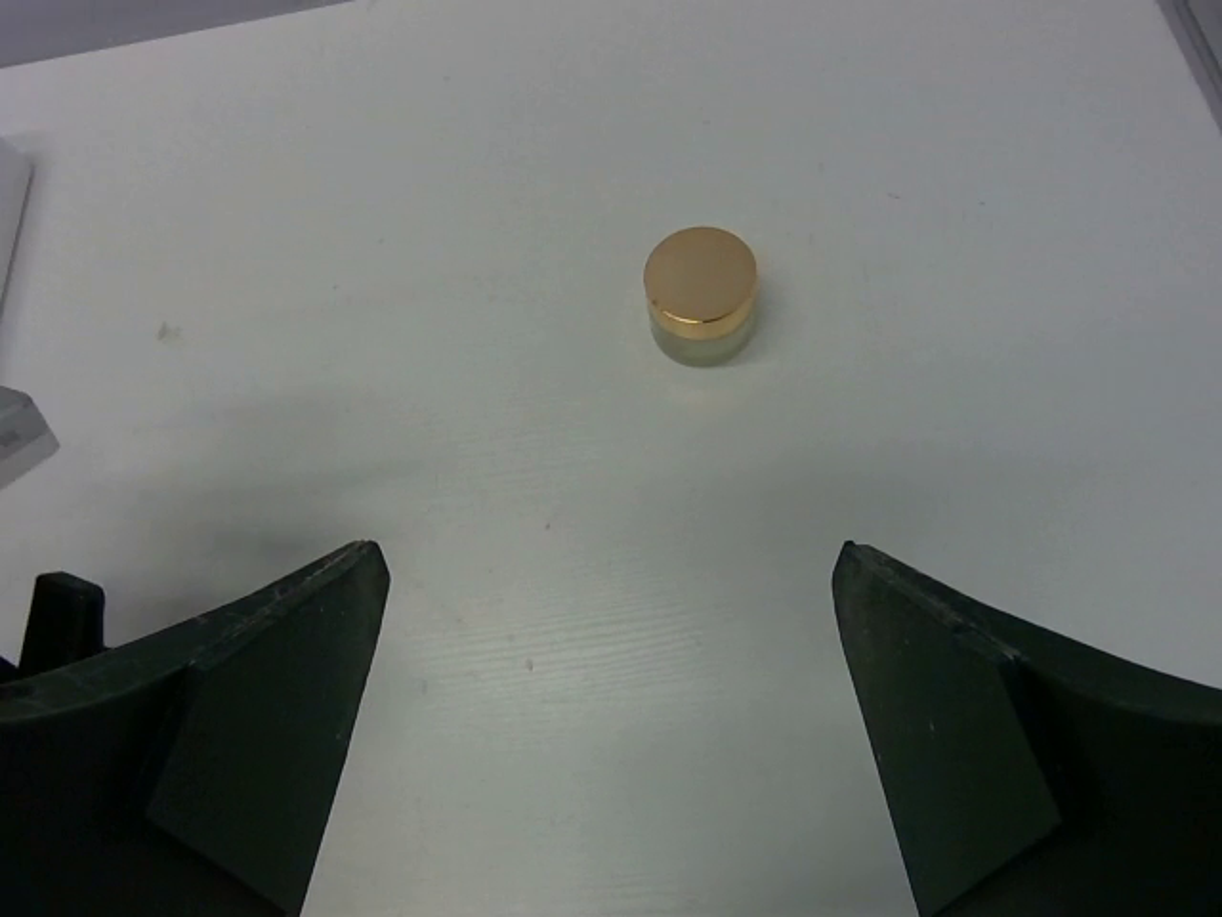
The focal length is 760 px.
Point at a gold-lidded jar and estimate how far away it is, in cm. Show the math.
Position in the image: (701, 276)
Opposite edges: (700, 228), (700, 365)
Apparent size = 365 - 228 = 137 px
Actual size: about 6.7 cm
Distance from the camera = focal length * actual size / apparent size = 760 * 6.7 / 137 = 37.2 cm
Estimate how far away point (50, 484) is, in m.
0.42
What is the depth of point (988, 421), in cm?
36.3
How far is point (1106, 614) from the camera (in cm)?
32.7
